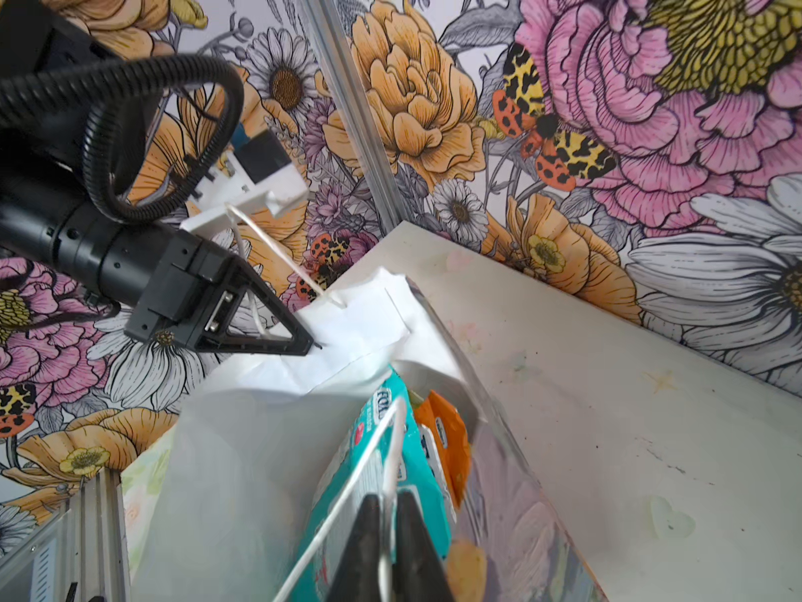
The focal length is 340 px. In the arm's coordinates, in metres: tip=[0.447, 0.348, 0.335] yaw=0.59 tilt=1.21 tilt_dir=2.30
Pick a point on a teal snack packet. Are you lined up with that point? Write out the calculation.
Teal snack packet: pixel (327, 559)
Spot straight below the gripper: (502, 596)
Error right in the image ≈ -0.006 m
Error up in the image ≈ -0.014 m (measured in the arm's xy plane; from this camera angle, the point appears above the landing spot)
Image right, in the arm's axes = (cos(yaw), sin(yaw)) = (cos(0.59), sin(0.59)) = (0.831, 0.556)
Image up, in the arm's axes = (-sin(yaw), cos(yaw)) = (-0.556, 0.831)
Move = error right * image right + error up * image up = -0.006 * (0.831, 0.556) + (-0.014) * (-0.556, 0.831) = (0.003, -0.015) m
New position = tip + move = (0.447, 0.348) + (0.003, -0.015) = (0.450, 0.333) m
Length of the move = sqrt(0.003^2 + (-0.015)^2) = 0.015 m
Lined up (within 0.02 m)? 0.015 < 0.02, so yes
